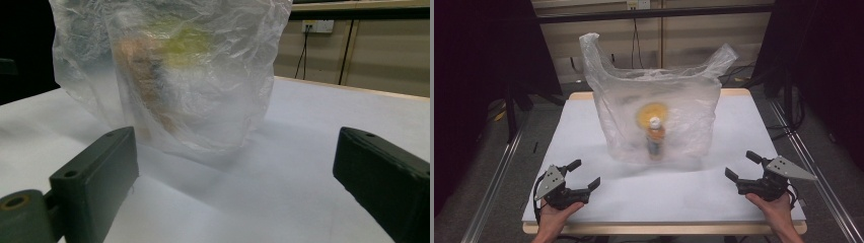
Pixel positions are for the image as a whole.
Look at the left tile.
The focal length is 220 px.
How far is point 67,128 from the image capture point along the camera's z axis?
0.363 metres

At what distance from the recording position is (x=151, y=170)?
0.250m

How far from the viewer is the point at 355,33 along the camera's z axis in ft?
4.248

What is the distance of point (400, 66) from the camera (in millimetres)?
1250

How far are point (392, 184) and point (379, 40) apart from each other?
1.556m

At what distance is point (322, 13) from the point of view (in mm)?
972

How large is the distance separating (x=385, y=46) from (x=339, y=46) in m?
0.231

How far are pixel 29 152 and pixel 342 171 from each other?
1.268ft

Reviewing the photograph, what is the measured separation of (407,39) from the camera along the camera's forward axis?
118.7 cm

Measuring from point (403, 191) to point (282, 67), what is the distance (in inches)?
64.74

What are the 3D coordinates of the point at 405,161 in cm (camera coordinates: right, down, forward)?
(5.8, 1.2, 6.6)

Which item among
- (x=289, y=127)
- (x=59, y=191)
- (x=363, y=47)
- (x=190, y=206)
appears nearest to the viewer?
(x=59, y=191)

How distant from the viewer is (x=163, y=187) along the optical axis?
0.742 ft

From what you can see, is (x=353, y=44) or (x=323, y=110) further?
(x=353, y=44)

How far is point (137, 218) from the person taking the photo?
0.197m

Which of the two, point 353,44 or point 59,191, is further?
point 353,44

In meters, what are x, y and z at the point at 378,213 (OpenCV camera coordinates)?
(0.055, 0.031, 0.073)
